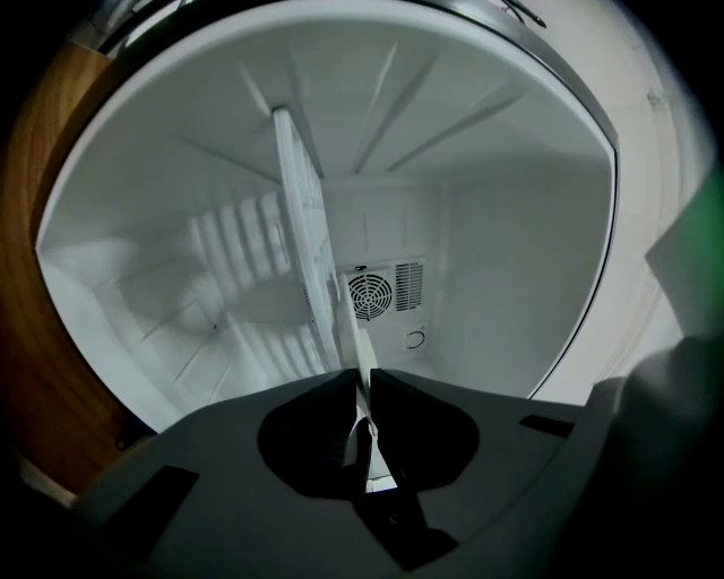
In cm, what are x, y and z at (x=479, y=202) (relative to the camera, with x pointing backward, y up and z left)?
(-18.3, 11.2, -15.0)

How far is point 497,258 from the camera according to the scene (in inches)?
7.00

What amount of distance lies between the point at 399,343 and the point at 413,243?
198mm

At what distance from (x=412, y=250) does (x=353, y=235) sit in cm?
9.4

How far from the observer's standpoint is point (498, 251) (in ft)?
0.571

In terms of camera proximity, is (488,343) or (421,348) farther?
(421,348)

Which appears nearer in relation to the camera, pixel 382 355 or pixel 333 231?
pixel 333 231

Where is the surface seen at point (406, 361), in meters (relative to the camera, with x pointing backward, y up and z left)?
(-0.355, -0.161, -0.096)

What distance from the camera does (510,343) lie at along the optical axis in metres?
0.171

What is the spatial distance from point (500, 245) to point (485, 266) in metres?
0.035

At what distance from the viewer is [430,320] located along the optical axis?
1.053 feet

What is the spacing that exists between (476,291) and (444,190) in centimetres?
15.9

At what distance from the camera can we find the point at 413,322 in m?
0.318

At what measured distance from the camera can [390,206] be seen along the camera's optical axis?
229mm

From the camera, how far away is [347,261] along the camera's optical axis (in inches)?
9.94

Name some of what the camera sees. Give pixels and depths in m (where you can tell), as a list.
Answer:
- white wire shelf [296,216]
- fan vent [372,295]: 0.279 m

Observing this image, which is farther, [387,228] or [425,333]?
[425,333]

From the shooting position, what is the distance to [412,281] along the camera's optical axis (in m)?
0.280
